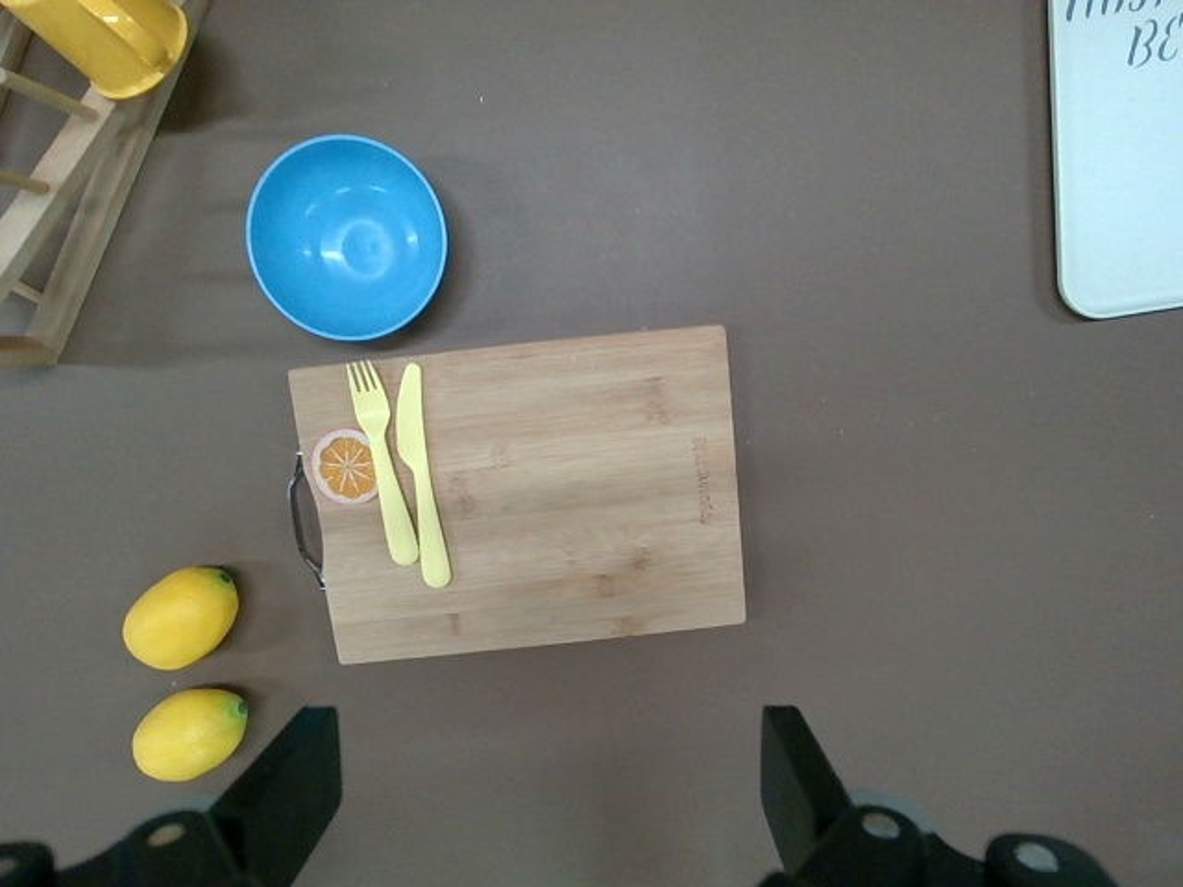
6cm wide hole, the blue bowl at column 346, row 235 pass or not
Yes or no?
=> No
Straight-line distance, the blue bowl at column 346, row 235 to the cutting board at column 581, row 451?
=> 23.3cm
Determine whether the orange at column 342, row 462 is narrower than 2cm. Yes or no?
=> No
